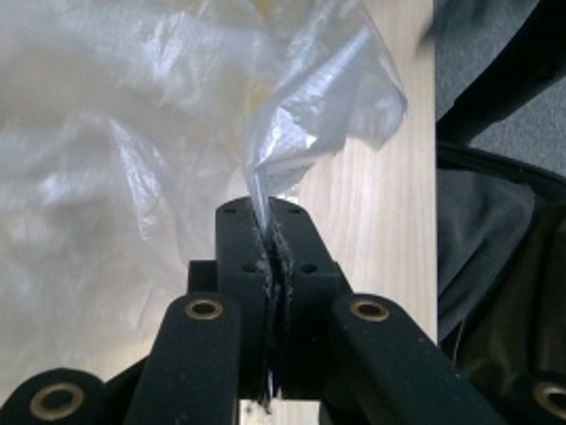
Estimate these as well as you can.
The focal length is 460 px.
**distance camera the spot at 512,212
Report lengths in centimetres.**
Around 39.9 cm.

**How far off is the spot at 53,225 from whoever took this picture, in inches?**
Roughly 7.9 in from the viewpoint.

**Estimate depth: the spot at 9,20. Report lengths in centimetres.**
Looks like 19.7 cm.

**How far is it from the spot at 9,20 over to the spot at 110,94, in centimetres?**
About 6.2 cm.

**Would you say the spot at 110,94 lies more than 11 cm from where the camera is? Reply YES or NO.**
YES

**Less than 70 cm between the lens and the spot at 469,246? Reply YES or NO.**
YES

